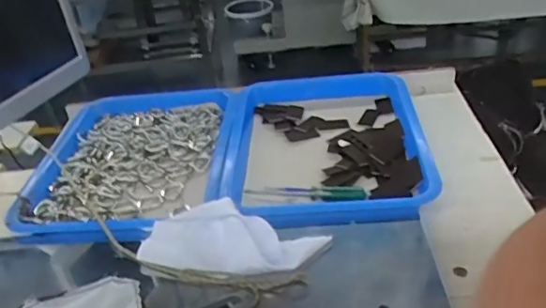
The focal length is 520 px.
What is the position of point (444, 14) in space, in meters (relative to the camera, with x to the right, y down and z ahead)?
(0.638, -0.519, 1.946)

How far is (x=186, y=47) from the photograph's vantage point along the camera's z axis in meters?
2.837

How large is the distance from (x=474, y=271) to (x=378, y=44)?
85.13 inches

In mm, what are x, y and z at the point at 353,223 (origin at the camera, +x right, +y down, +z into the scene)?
(76, 65, 493)

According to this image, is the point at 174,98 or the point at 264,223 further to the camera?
the point at 174,98

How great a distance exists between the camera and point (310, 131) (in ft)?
2.181

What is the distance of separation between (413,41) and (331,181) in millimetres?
2082

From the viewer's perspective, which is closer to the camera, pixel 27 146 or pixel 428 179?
pixel 428 179

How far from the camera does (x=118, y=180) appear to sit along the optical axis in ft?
1.993

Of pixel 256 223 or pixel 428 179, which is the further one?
pixel 428 179

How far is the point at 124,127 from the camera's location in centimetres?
69.5

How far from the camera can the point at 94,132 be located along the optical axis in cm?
69.2

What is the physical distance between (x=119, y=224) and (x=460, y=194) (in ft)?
1.134

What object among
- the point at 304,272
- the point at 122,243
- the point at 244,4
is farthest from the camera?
the point at 244,4

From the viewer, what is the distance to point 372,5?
2.122 meters

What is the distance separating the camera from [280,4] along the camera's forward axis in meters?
2.593

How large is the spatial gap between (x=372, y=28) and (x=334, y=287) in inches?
80.60

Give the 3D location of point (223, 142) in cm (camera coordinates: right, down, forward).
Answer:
(-6.1, -1.5, 64.8)

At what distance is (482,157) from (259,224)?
11.26 inches

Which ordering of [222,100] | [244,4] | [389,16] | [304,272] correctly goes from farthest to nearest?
[244,4] > [389,16] > [222,100] > [304,272]

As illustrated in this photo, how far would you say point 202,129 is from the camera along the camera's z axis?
2.230ft

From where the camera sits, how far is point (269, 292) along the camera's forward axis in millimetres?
433

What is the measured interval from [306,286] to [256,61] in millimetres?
2267
